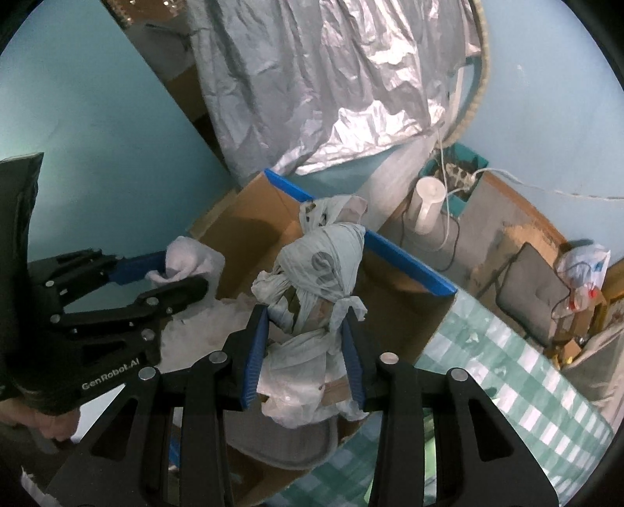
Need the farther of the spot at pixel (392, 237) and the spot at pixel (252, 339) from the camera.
spot at pixel (392, 237)
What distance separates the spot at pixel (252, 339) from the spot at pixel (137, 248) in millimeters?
311
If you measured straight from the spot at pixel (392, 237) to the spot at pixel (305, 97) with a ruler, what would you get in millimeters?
843
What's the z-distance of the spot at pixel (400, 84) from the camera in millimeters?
285
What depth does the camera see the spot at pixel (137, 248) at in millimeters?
298
